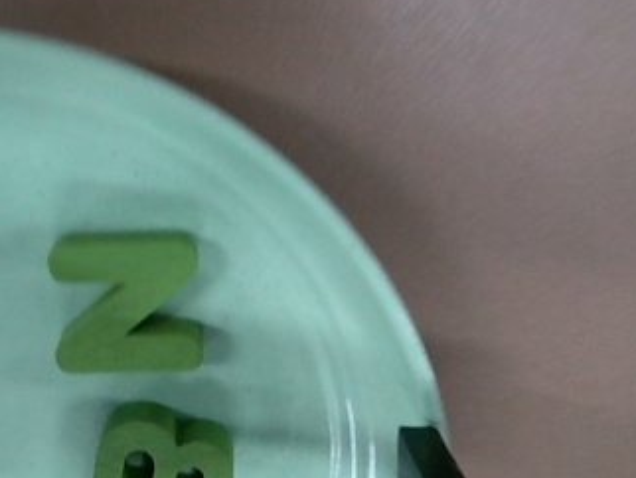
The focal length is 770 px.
Point (492,378) appears at a camera distance of 7.1 inches.
Along the camera's viewing axis, point (93,439) is 6.9 inches out.
From where the picture was taken, point (10,309) is about 6.4 inches away.
The distance from the camera to point (76,255) is 6.0 inches.
Point (370,56) has a depth from the camera of 6.1 inches.
